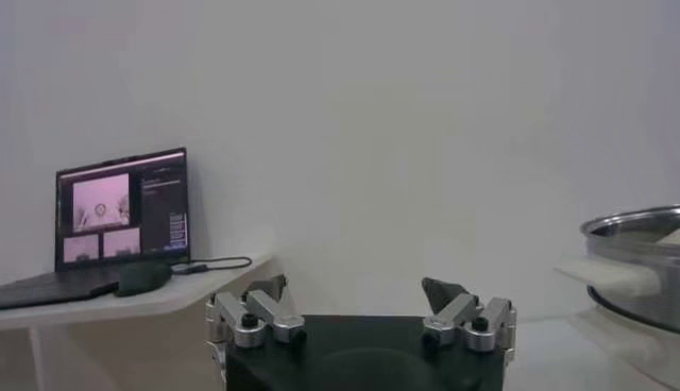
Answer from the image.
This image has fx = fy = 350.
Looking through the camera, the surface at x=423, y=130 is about 73.4 centimetres away.
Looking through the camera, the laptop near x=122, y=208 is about 81.8 centimetres away.
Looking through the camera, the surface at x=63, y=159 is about 91.8 centimetres away.
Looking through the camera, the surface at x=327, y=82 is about 77.7 centimetres away.
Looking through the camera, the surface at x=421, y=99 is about 73.6 centimetres away.
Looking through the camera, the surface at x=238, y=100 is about 82.1 centimetres away.
